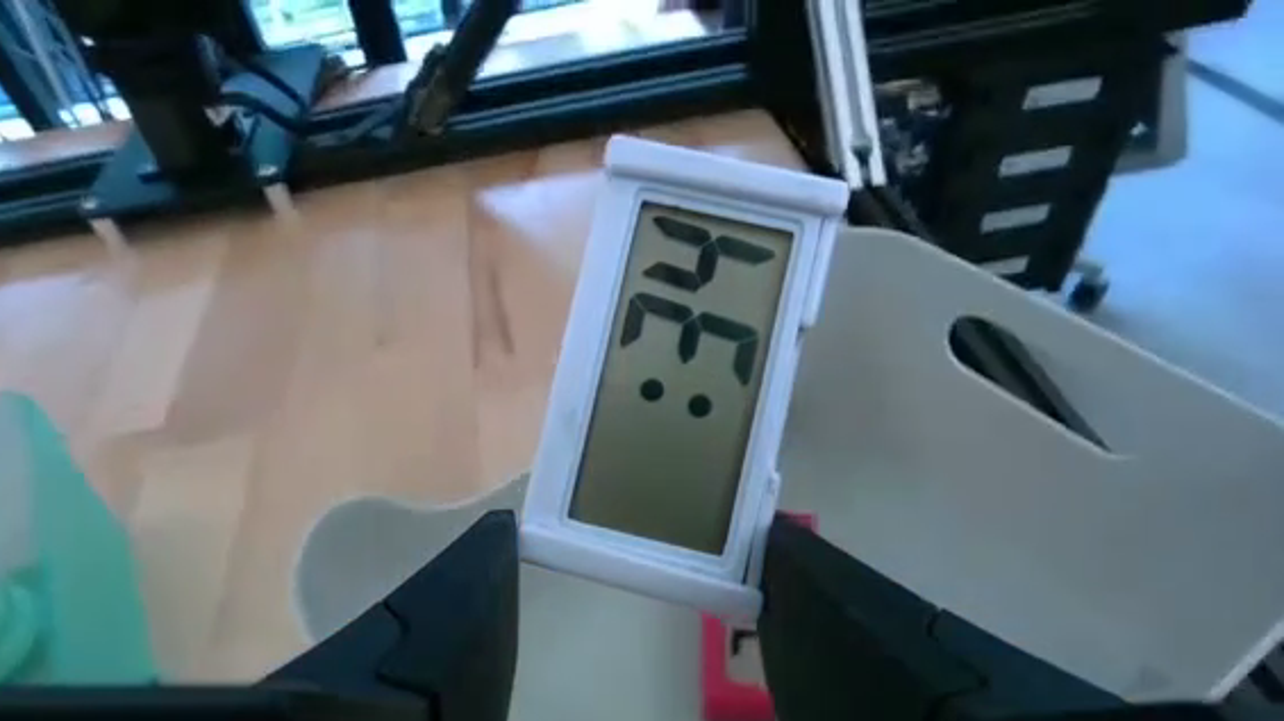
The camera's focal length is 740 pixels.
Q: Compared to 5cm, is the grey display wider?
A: no
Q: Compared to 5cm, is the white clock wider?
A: no
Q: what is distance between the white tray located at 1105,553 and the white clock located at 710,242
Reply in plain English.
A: The actual distance between the white tray located at 1105,553 and the white clock located at 710,242 is close to 17.9cm.
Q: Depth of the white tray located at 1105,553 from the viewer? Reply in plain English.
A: The camera's distance to the white tray located at 1105,553 comes out to 20.6cm.
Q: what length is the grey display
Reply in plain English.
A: The longest measurement of the grey display is around 4.5cm.
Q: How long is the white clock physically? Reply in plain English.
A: Physically, the white clock is about 6.0cm in length.
